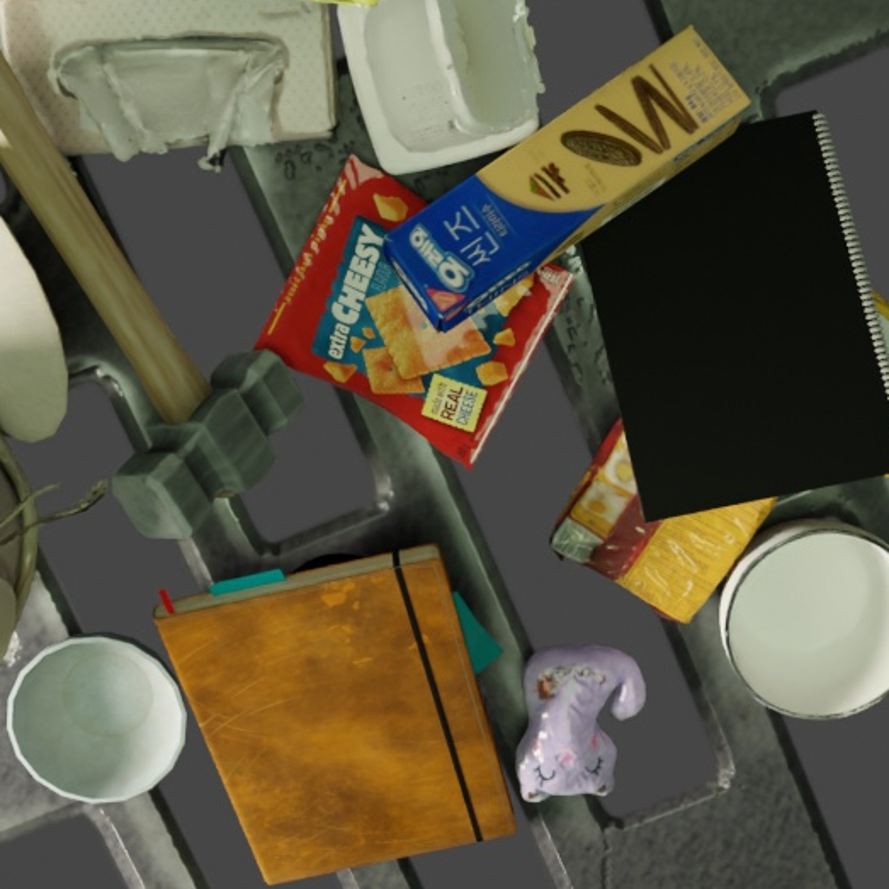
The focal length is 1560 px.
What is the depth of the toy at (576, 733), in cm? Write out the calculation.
Edge pixels: (581, 646), (581, 796)
True span: about 9.1 cm
Span in the image = 796 - 646 = 150 px
Distance from the camera = focal length * true span / span in the image = 1560 * 9.1 / 150 = 94.6 cm
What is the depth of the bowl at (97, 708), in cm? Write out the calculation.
Edge pixels: (6, 719), (188, 719)
True span: about 11.0 cm
Span in the image = 188 - 6 = 182 px
Distance from the camera = focal length * true span / span in the image = 1560 * 11.0 / 182 = 94.3 cm
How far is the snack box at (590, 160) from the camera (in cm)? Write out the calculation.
Edge pixels: (407, 290), (727, 69)
True span: about 21.0 cm
Span in the image = sqrt((727 - 407)^2 + (290 - 69)^2) = 389 px
Distance from the camera = focal length * true span / span in the image = 1560 * 21.0 / 389 = 84.2 cm
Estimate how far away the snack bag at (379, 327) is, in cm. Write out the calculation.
Edge pixels: (299, 252), (525, 370)
True span: about 14.6 cm
Span in the image = sqrt((525 - 299)^2 + (370 - 252)^2) = 255 px
Distance from the camera = focal length * true span / span in the image = 1560 * 14.6 / 255 = 89.3 cm
